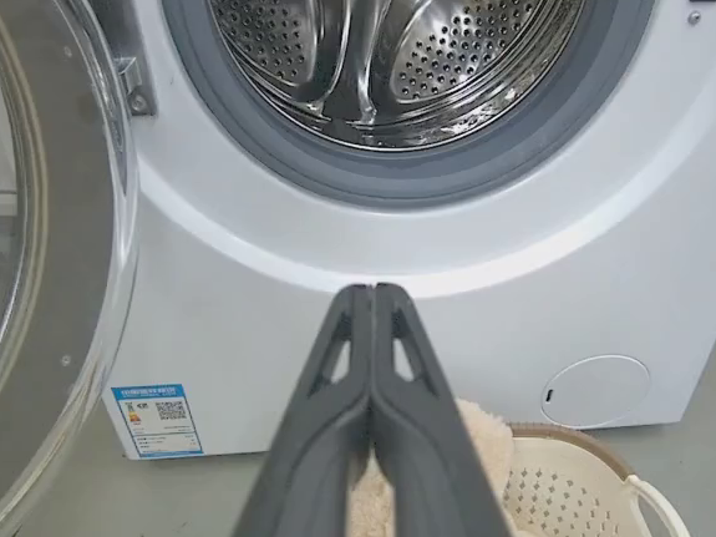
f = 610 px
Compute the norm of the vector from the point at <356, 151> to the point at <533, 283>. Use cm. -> 19.4 cm.
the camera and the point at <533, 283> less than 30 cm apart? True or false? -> False.
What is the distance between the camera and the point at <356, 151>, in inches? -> 19.6 in.
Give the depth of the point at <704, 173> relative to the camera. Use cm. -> 47.1 cm.
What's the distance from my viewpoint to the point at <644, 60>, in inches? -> 17.3 in.
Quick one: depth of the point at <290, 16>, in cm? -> 76.0 cm.
